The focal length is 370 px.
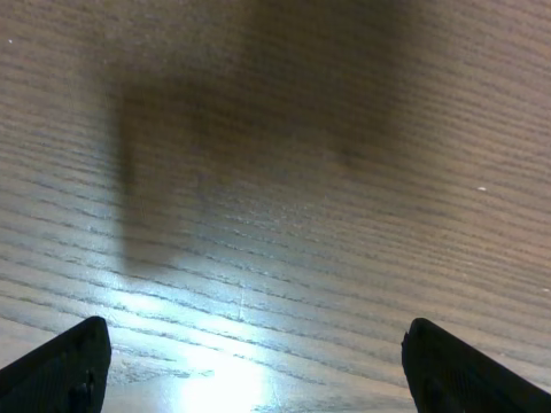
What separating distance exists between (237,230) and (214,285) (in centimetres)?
2.4

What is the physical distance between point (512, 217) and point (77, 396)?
0.169 meters

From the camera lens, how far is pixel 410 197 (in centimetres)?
15.2

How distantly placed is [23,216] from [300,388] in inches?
5.13

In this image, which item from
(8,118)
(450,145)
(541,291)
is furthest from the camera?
(541,291)

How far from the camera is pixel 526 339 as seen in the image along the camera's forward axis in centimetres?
17.5

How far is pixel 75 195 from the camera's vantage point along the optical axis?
13.0 cm

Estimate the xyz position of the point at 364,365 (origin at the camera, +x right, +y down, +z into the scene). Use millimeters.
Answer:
(38, 69, 164)

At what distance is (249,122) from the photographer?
0.135 m

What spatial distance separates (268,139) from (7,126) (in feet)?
0.298

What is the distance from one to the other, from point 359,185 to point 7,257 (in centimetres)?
13.5

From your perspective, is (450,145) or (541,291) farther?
(541,291)

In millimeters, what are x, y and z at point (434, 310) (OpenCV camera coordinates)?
(68, 45, 164)

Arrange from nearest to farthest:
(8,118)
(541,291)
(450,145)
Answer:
1. (8,118)
2. (450,145)
3. (541,291)

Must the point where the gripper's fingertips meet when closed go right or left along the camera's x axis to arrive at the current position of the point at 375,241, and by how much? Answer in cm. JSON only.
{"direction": "right", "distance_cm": 4.7}

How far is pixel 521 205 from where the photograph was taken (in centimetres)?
16.0

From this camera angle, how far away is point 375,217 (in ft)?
0.495

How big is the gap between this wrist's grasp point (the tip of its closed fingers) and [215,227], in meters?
0.055

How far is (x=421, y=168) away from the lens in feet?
0.492

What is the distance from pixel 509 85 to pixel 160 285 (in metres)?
0.156

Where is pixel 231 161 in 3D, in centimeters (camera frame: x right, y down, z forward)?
(-1.6, -1.7, 13.7)

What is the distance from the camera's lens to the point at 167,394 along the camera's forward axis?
0.499 feet

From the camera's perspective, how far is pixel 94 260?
13.6 centimetres

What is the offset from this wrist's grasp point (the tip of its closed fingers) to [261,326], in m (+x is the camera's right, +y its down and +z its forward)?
(0.000, 0.015, 0.058)

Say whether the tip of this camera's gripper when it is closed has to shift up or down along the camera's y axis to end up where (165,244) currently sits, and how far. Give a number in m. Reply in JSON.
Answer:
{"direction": "up", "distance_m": 0.019}

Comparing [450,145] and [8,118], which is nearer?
[8,118]
